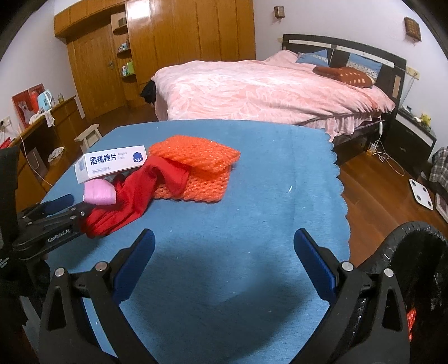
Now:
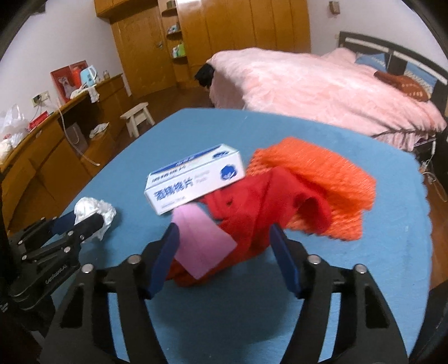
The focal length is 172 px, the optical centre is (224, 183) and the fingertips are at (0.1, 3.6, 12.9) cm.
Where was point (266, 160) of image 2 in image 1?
[151, 152]
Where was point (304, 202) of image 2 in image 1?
[159, 174]
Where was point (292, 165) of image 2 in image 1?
[162, 152]
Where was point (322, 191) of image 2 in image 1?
[184, 166]
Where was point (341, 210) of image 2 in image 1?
[201, 178]
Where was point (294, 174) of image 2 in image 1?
[164, 158]
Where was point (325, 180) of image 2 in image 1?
[180, 157]
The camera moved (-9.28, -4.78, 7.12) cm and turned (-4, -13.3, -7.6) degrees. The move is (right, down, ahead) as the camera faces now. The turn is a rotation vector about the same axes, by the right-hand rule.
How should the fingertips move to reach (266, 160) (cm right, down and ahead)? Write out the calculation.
Same point in image 1: (151, 152)
Lens distortion: too large to triangulate
Estimated depth ≈ 18.7 cm
Right of the camera ≈ 4.7 cm
Down from the camera ≈ -2.6 cm
Offset = (right, down, depth) − fingertips = (4.7, -2.6, 18.7) − (0.1, 3.6, 12.9) = (4.6, -6.2, 5.8) cm
Between the fingers? no
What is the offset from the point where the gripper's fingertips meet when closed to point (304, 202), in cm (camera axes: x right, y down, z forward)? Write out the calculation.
Same point in image 1: (159, 174)
Lens distortion: too large to triangulate
Estimated depth ≈ 13.0 cm
Right of the camera ≈ 6.6 cm
Down from the camera ≈ 1.5 cm
Offset = (right, down, depth) − fingertips = (6.6, 1.5, 13.0) − (0.1, 3.6, 12.9) = (6.5, -2.1, 0.1) cm
Between the fingers? no
